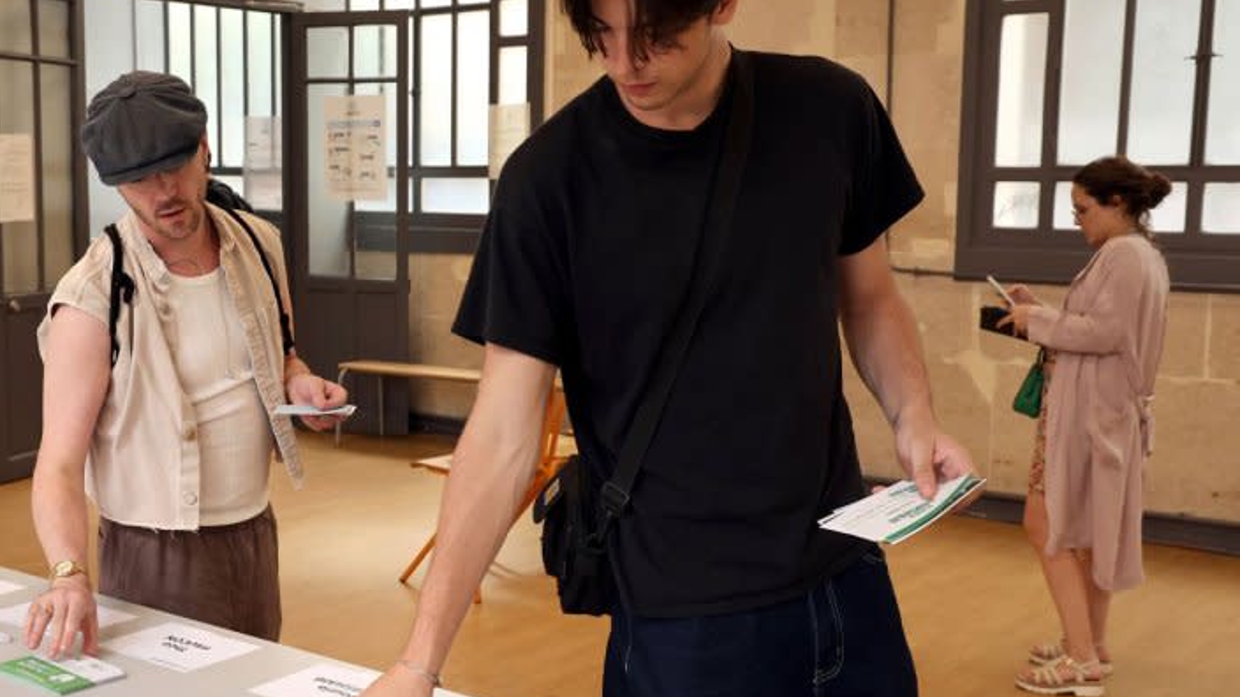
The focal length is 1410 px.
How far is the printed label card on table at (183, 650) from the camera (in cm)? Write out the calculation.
Edge pixels: (107, 645), (258, 648)
True span ≈ 21.7 cm
Apparent span = √((258 − 107)² + (648 − 645)²) = 151 px
Distance = focal length × true span ÷ apparent span = 1410 × 21.7 ÷ 151 = 202.6 cm
